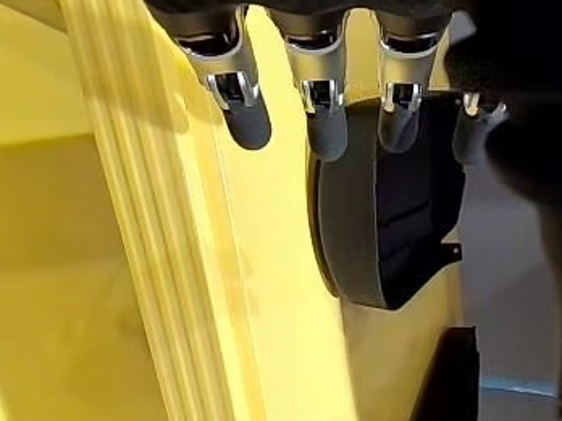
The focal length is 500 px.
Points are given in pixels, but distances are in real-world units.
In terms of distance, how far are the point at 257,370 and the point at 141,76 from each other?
137 millimetres

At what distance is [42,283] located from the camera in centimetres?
54.8

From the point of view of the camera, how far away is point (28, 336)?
536 millimetres

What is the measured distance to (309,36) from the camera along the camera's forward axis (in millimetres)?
144

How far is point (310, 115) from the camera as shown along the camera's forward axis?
0.579ft

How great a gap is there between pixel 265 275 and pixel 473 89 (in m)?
0.194

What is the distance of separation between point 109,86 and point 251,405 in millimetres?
148

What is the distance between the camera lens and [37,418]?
21.25 inches

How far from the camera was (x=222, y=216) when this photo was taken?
0.220m

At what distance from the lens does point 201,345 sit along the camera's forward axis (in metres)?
0.219

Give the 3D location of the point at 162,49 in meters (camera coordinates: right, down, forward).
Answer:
(-0.040, -0.055, 0.189)

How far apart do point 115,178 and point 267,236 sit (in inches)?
2.93

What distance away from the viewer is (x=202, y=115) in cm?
20.9

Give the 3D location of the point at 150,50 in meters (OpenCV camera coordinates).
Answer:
(-0.043, -0.054, 0.187)

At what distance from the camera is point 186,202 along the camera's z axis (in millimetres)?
202

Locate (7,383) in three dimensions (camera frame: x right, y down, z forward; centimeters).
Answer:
(-26.5, 17.1, 52.2)

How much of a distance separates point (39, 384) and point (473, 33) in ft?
1.925

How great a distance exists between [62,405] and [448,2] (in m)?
0.602
